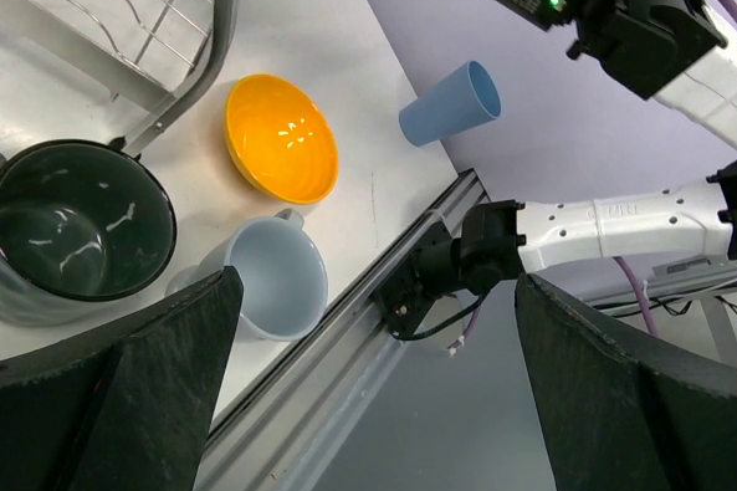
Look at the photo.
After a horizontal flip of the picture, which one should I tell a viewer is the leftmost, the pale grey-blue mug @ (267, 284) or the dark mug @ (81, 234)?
the pale grey-blue mug

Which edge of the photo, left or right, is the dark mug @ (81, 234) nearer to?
left

